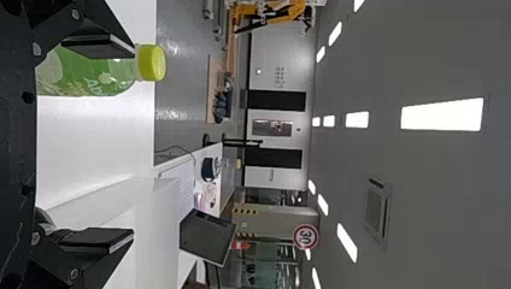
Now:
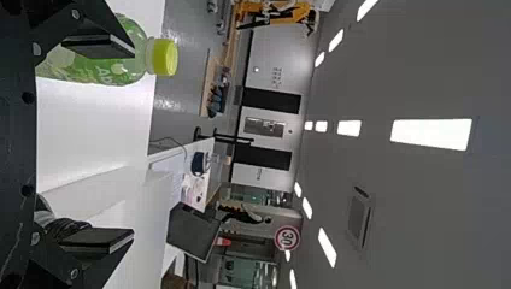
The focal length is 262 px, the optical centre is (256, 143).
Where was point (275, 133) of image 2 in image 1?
[283, 132]
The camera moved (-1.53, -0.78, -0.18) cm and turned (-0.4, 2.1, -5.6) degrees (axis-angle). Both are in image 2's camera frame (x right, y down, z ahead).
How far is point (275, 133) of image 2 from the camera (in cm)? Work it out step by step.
Same point in image 1: (283, 132)
Lens distortion: small
With the camera's turn undone = (283, 132) rotated by (0.4, -2.1, 5.6) degrees = (274, 132)
Shift in x = 274 - 275 = -1 px, too small to triangulate
Estimated depth ≈ 784.2 cm
